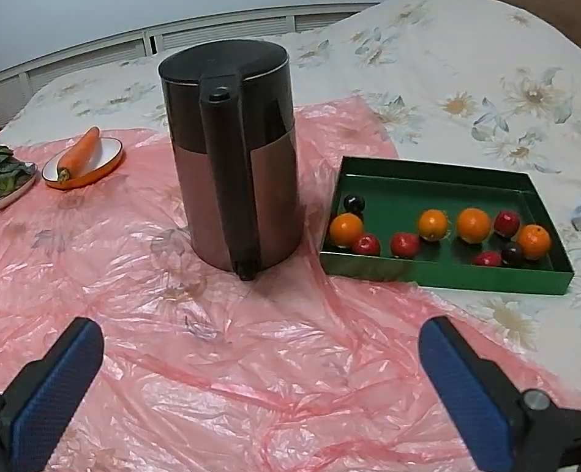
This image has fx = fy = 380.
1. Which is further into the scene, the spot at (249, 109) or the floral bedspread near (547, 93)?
Farther: the floral bedspread near (547, 93)
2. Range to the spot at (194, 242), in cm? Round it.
About 44 cm from the camera.
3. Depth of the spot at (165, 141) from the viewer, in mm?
Maybe 685 mm.
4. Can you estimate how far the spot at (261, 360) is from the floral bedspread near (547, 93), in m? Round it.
Roughly 0.79 m in a straight line.
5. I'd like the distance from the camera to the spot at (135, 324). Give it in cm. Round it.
Maybe 34 cm.
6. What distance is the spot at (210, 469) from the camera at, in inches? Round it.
It's about 9 in away.
